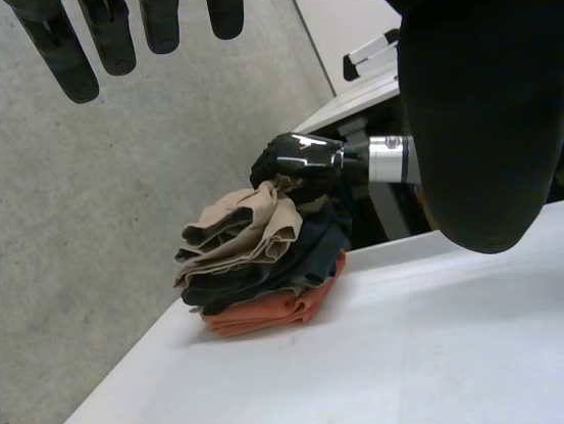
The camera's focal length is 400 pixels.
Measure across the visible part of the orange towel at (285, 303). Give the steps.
True size ≈ 20.5 cm
Opposite edges: (218, 334), (334, 281)
Size in the image = √((334 − 218)² + (334 − 281)²) = 128 px
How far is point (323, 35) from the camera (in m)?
2.351
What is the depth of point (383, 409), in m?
0.379
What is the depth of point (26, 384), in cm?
62.0
